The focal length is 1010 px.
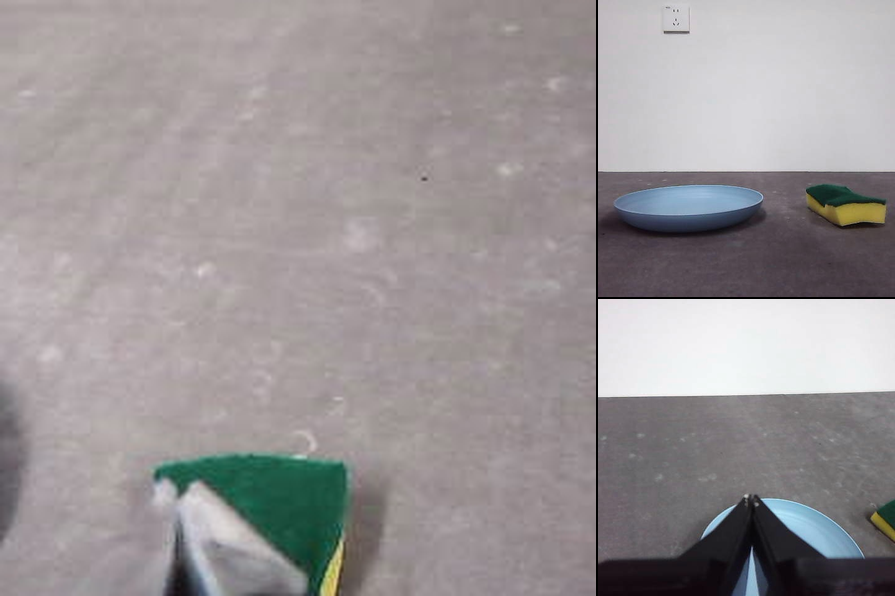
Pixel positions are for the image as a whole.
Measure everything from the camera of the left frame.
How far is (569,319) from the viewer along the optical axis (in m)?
0.430

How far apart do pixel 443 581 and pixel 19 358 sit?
0.213m

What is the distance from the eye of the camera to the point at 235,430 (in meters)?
0.401

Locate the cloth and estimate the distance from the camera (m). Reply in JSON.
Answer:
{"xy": [272, 490], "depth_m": 0.333}

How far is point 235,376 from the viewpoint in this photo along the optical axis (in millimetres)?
424

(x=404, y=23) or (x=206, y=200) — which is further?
(x=404, y=23)

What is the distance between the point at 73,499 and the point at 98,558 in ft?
0.101

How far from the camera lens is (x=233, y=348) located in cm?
43.7

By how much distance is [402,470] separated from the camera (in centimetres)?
37.8

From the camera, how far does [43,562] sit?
36.0cm

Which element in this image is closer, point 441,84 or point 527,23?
point 441,84

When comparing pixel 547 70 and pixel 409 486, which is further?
pixel 547 70

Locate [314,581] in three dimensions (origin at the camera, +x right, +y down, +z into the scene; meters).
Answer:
(0.005, 0.090, 0.324)

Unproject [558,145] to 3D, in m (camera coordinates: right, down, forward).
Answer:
(0.128, -0.075, 0.525)

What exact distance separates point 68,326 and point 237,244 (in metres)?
0.092

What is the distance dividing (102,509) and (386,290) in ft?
0.528

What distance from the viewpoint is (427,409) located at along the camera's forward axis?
0.400 metres

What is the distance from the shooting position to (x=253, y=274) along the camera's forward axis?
0.475 metres
